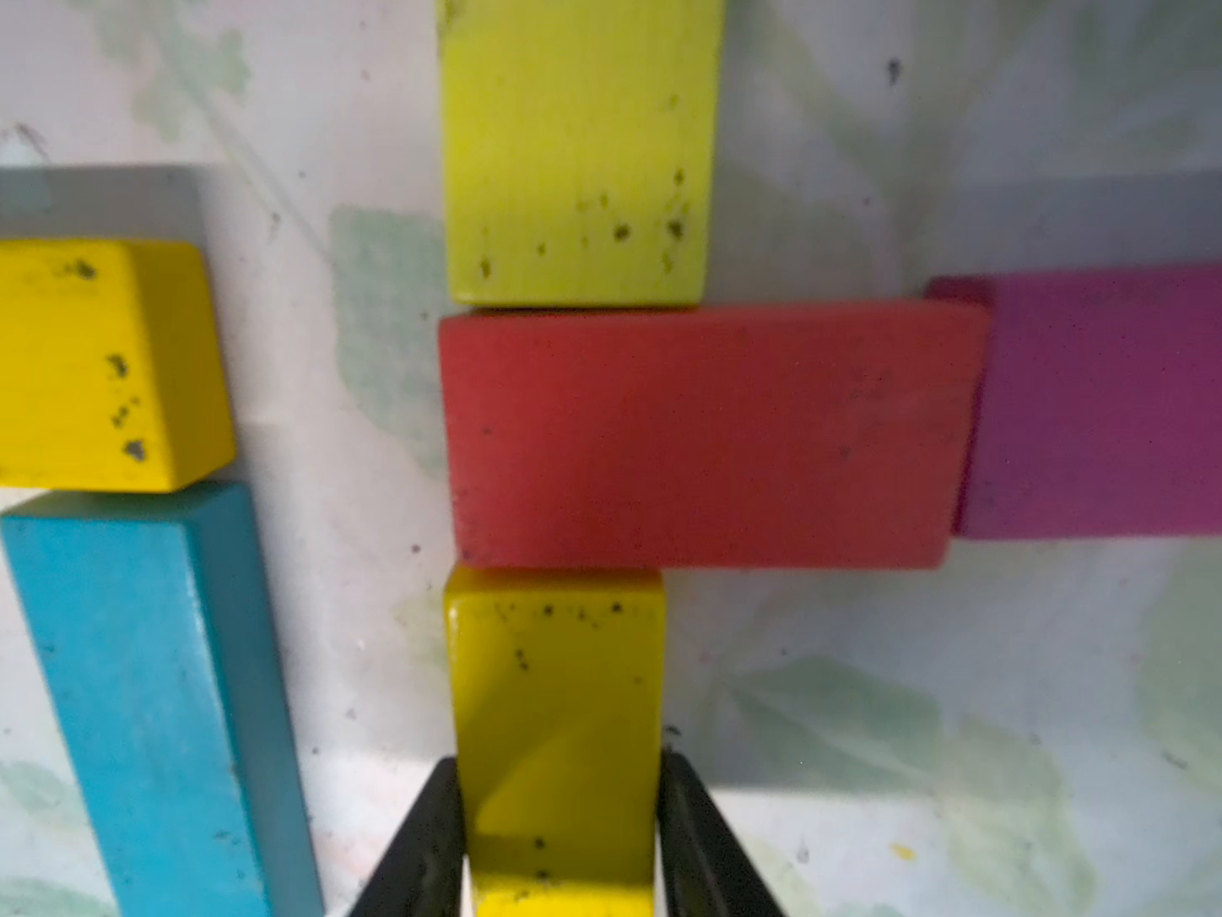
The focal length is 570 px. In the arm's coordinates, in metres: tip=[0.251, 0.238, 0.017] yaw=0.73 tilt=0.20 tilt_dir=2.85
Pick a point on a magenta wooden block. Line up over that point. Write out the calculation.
Magenta wooden block: pixel (1166, 381)
Where the gripper would land: (544, 772)
Gap right in the picture ≈ 0.067 m
Gap up in the picture ≈ 0.066 m
Picture right, in the arm's axes = (cos(yaw), sin(yaw)) = (cos(0.73), sin(0.73)) = (0.745, 0.667)
Picture up, in the arm's axes = (-sin(yaw), cos(yaw)) = (-0.667, 0.745)
Move = gap right × picture right + gap up × picture up = 0.067 × (0.745, 0.667) + 0.066 × (-0.667, 0.745) = (0.006, 0.094) m
New position = tip + move = (0.251, 0.238) + (0.006, 0.094) = (0.257, 0.332) m
Length of the move = √(0.006² + 0.094²) = 0.094 m
Lined up already (within 0.02 m)? 0.094 ≥ 0.02, so no
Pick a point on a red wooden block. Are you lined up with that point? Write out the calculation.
Red wooden block: pixel (716, 437)
Where the gripper would land: (544, 772)
Gap right in the picture ≈ 0.021 m
Gap up in the picture ≈ 0.058 m
Picture right, in the arm's axes = (cos(yaw), sin(yaw)) = (cos(0.73), sin(0.73)) = (0.745, 0.667)
Picture up, in the arm's axes = (-sin(yaw), cos(yaw)) = (-0.667, 0.745)
Move = gap right × picture right + gap up × picture up = 0.021 × (0.745, 0.667) + 0.058 × (-0.667, 0.745) = (-0.023, 0.057) m
New position = tip + move = (0.251, 0.238) + (-0.023, 0.057) = (0.228, 0.295) m
Length of the move = √((-0.023)² + 0.057²) = 0.061 m
Lined up (within 0.02 m)? 0.061 ≥ 0.02, so no
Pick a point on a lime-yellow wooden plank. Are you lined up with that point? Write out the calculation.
Lime-yellow wooden plank: pixel (581, 18)
Where the gripper would land: (544, 772)
Gap right in the picture ≈ 0.004 m
Gap up in the picture ≈ 0.098 m
Picture right, in the arm's axes = (cos(yaw), sin(yaw)) = (cos(0.73), sin(0.73)) = (0.745, 0.667)
Picture up, in the arm's axes = (-sin(yaw), cos(yaw)) = (-0.667, 0.745)
Move = gap right × picture right + gap up × picture up = 0.004 × (0.745, 0.667) + 0.098 × (-0.667, 0.745) = (-0.062, 0.076) m
New position = tip + move = (0.251, 0.238) + (-0.062, 0.076) = (0.189, 0.314) m
Length of the move = √((-0.062)² + 0.076²) = 0.098 m
Lined up (within 0.02 m)? 0.098 ≥ 0.02, so no
